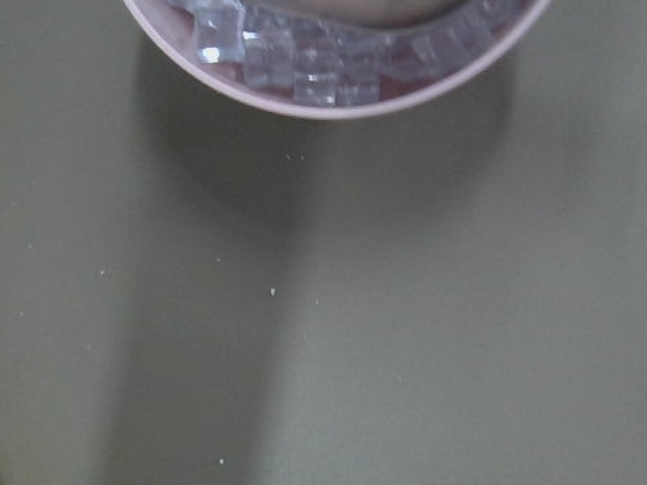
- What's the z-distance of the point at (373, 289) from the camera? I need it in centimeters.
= 34.9
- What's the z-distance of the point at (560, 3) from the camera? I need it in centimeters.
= 34.4
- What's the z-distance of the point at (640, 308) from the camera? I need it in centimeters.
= 34.3
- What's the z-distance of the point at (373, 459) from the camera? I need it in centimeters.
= 34.9
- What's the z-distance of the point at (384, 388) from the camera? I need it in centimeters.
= 34.9
